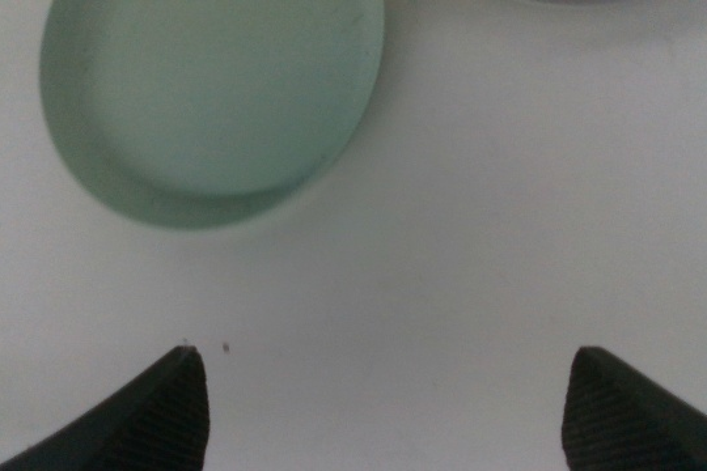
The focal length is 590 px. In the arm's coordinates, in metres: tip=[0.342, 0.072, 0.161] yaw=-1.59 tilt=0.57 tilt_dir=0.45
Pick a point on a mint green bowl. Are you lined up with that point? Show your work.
Mint green bowl: at (211, 105)
Spot straight below the gripper: (465, 354)
Error right in the image ≈ -0.130 m
Error up in the image ≈ 0.129 m
Image right, in the arm's axes = (cos(yaw), sin(yaw)) = (cos(-1.59), sin(-1.59)) = (-0.019, -1.000)
Image up, in the arm's axes = (-sin(yaw), cos(yaw)) = (1.000, -0.019)
Move = error right * image right + error up * image up = -0.130 * (-0.019, -1.000) + 0.129 * (1.000, -0.019) = (0.131, 0.128) m
Goal = tip + move = (0.342, 0.072) + (0.131, 0.128) = (0.473, 0.200) m
Distance to move = sqrt(0.131^2 + 0.128^2) = 0.183 m
Lined up (within 0.02 m)? 0.183 >= 0.02, so no
